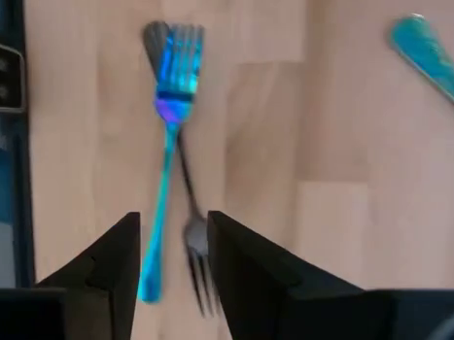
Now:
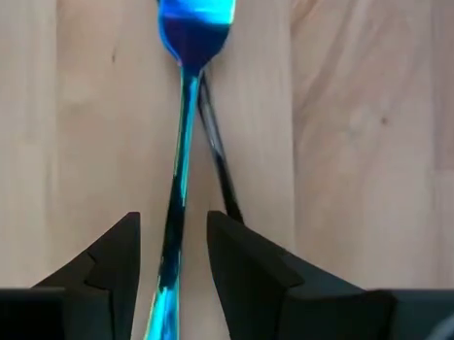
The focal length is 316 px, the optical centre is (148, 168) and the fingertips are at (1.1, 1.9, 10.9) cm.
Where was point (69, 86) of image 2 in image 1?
[106, 124]
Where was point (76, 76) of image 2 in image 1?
[110, 117]
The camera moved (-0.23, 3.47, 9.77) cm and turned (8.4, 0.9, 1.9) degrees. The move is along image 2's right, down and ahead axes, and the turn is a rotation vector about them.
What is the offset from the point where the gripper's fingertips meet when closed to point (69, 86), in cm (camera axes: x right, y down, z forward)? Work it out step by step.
In image 1: (106, 124)
Lens distortion: small
Without the rotation = (106, 124) rotated by (-8.4, -0.9, -1.9) degrees = (101, 172)
Parallax in y = 172 - 86 = 86 px
Pixels from centre = 172 - 168 = 4 px
Depth = (focal length · move down - pixels from centre · move ahead) / parallax = (316 · 3.47 - 4 · 9.77) / 86 = (1096.52 - 39.08) / 86 = 1057.44 / 86 = 12.3 cm
Right of the camera = (x - centre x) · depth / focal length = (69 - 148) · 12.3 / 316 = -3.1 cm
Down from the camera = (y - centre y) · depth / focal length = (86 - 168) · 12.3 / 316 = -3.2 cm
Offset = (right, down, depth) - fingertips = (-3.1, -3.2, 12.3) - (1.1, 1.9, 10.9) = (-4.2, -5.1, 1.4) cm
If I closed now, would that point be between the fingertips? no
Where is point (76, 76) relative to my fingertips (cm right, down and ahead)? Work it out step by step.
In image 1: (110, 117)
Lens distortion: small
Without the rotation = (110, 117) rotated by (-8.4, -0.9, -1.9) degrees = (105, 165)
Parallax in y = 165 - 76 = 89 px
Pixels from centre = 165 - 168 = -3 px
Depth = (focal length · move down - pixels from centre · move ahead) / parallax = (316 · 3.47 - (-3) · 9.77) / 89 = (1096.52 - (-29.31)) / 89 = 1125.83 / 89 = 12.6 cm
Right of the camera = (x - centre x) · depth / focal length = (76 - 148) · 12.6 / 316 = -2.9 cm
Down from the camera = (y - centre y) · depth / focal length = (76 - 168) · 12.6 / 316 = -3.7 cm
Offset = (right, down, depth) - fingertips = (-2.9, -3.7, 12.6) - (1.1, 1.9, 10.9) = (-4.0, -5.6, 1.7) cm
If I closed now, would that point be between the fingertips? no
